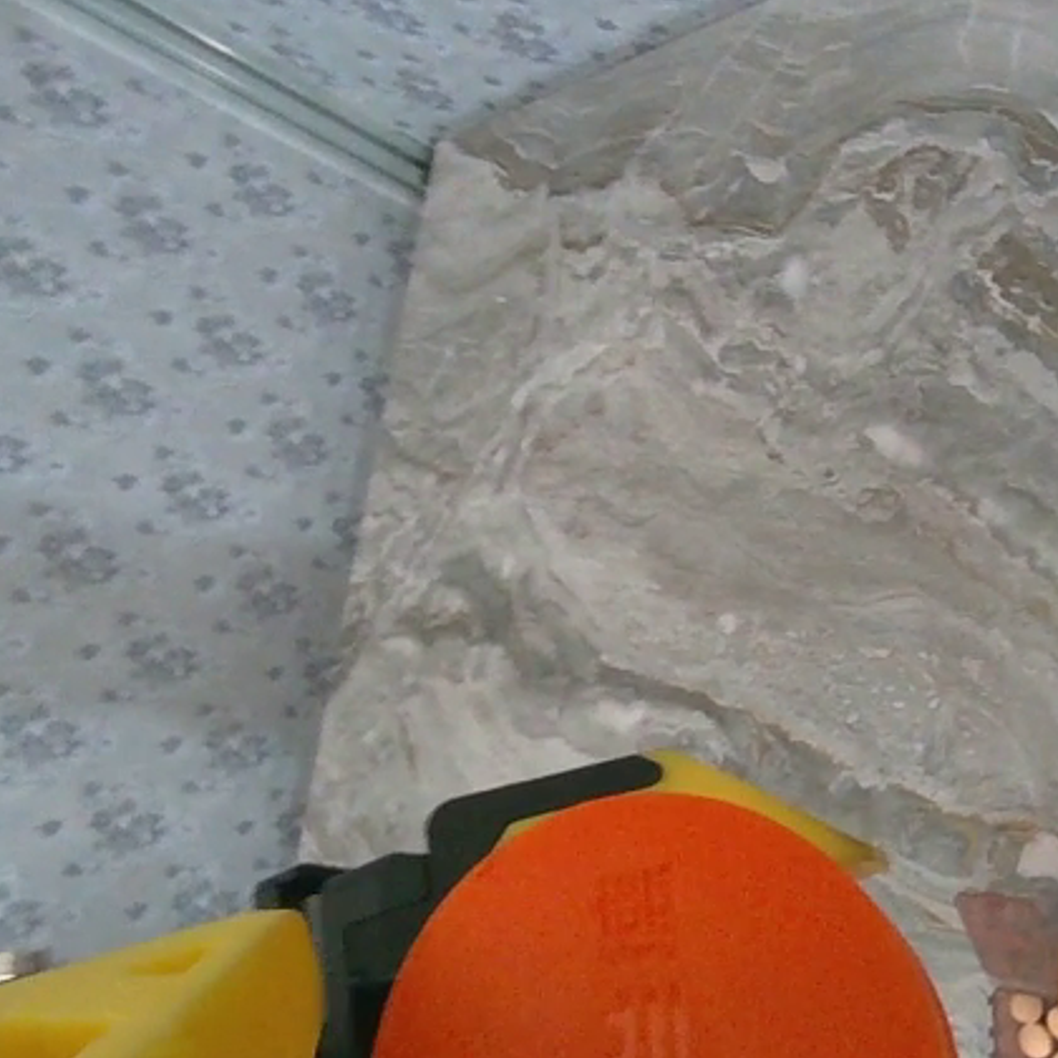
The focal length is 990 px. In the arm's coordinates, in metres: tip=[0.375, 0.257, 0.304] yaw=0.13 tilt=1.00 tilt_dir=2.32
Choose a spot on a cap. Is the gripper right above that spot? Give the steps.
Cap: pixel (663, 1008)
Going straight down, the gripper lands at: (689, 952)
Error right in the picture ~ 0.008 m, ignoring height (the point only appears left of the landing spot because of the viewpoint)
Error up in the picture ~ -0.003 m
Picture right, in the arm's axes = (cos(yaw), sin(yaw)) = (cos(0.13), sin(0.13)) = (0.992, 0.130)
Picture up, in the arm's axes = (-sin(yaw), cos(yaw)) = (-0.130, 0.992)
Move = error right * picture right + error up * picture up = 0.008 * (0.992, 0.130) + (-0.003) * (-0.130, 0.992) = (0.008, -0.002) m
Target = tip + move = (0.375, 0.257) + (0.008, -0.002) = (0.383, 0.255) m
Length of the move = sqrt(0.008**2 + (-0.002)**2) = 0.008 m
Lined up (within 0.02 m)? 0.008 < 0.02, so yes
